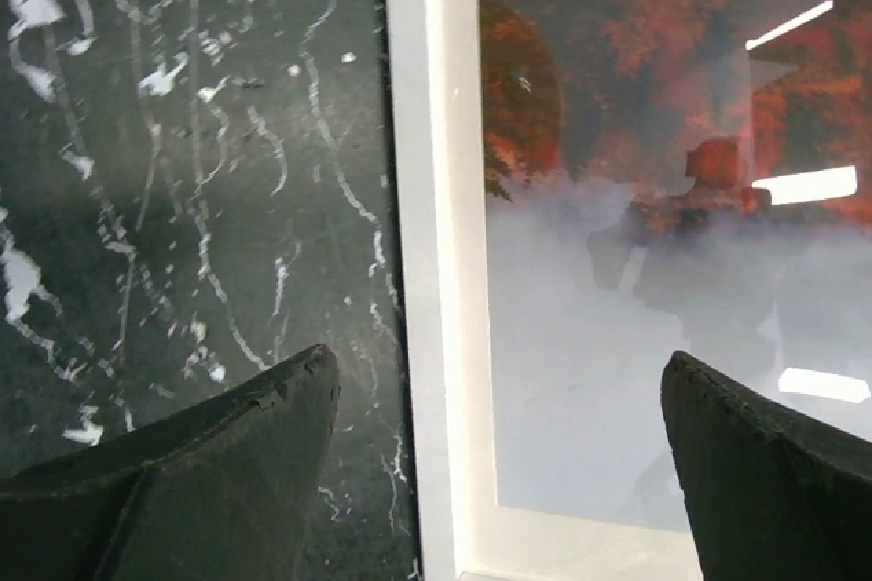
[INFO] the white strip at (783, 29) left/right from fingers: 13 cm to the right
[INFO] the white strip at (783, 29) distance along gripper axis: 18 cm
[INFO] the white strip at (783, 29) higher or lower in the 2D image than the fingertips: higher
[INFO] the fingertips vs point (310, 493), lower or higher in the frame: higher
